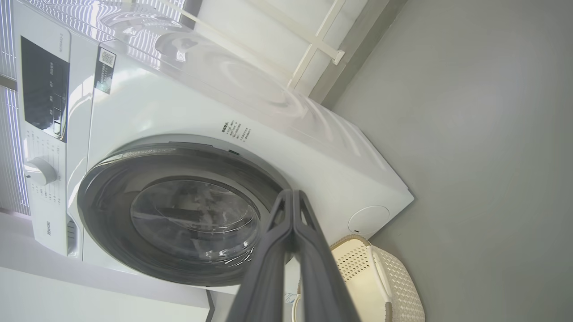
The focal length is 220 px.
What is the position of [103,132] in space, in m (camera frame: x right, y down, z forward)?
(-0.308, -0.047, 0.363)

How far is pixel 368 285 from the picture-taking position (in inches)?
21.31

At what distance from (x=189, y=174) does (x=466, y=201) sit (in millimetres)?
534

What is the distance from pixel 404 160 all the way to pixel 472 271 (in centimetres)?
30.6

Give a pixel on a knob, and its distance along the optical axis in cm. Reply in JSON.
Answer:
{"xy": [39, 171], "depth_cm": 39.3}

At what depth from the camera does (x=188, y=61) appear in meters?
0.404

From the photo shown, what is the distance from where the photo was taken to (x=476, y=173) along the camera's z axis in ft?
1.386

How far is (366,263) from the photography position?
1.760 feet

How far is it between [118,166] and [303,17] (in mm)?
1003

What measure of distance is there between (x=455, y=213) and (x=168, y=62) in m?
0.605

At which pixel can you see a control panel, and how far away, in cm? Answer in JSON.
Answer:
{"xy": [45, 90], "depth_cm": 32.6}

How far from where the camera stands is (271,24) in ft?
3.318

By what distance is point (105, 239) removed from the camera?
0.467 metres

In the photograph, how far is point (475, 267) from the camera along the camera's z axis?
0.365m

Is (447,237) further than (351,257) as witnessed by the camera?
No

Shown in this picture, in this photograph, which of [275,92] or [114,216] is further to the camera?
[275,92]

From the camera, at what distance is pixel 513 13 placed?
0.465 m

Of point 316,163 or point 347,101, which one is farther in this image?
point 347,101

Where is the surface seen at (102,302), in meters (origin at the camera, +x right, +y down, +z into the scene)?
(-1.183, 0.931, 1.352)
